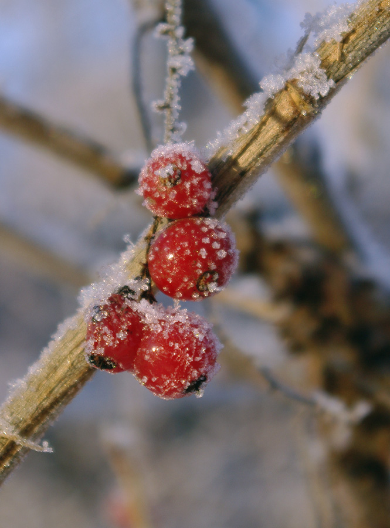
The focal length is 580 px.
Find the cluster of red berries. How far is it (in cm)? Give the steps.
Location: (177, 275)
Endpoints: (151, 389), (193, 148)
Apparent size = √((193 - 151)² + (389 - 148)²) = 245 px
Actual size ≈ 2.2 cm
Depth = focal length × actual size / apparent size = 580 × 2.2 / 245 = 5.2 cm
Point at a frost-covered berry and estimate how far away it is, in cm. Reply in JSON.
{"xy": [177, 355], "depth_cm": 5.2}
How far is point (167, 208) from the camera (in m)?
0.05
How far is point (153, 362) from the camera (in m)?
0.05
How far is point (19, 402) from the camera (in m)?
0.05
